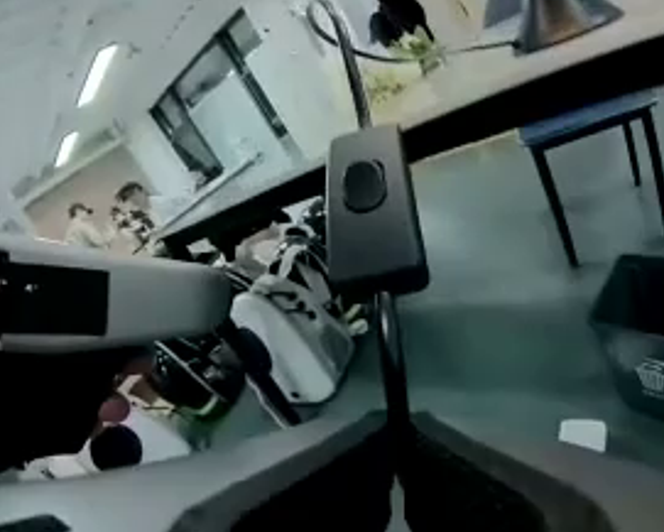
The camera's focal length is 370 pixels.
Q: For this image, determine the depth of the spot at pixel [491, 163].
A) 1.9 ft
B) 3.4 ft
C) 6.1 ft
A: C
Q: Range to the spot at pixel [513, 197]?
A) 4.8 ft
B) 8.3 ft
A: A
Q: What's the z-distance of the spot at pixel [273, 57] from the camera?
A) 12.1 ft
B) 17.7 ft
A: A
Q: Does the spot at pixel [557, 391] appear closer to the camera than the spot at pixel [307, 38] in this picture?
A) Yes
B) No
A: A
Q: The spot at pixel [287, 35] and the spot at pixel [432, 302]: which one is nearer to the camera?
A) the spot at pixel [287, 35]
B) the spot at pixel [432, 302]
A: B
Q: Find the distance between the spot at pixel [287, 35] and the spot at pixel [273, 57].
A) 1.0 ft
B) 2.4 ft
C) 1.6 ft
A: A
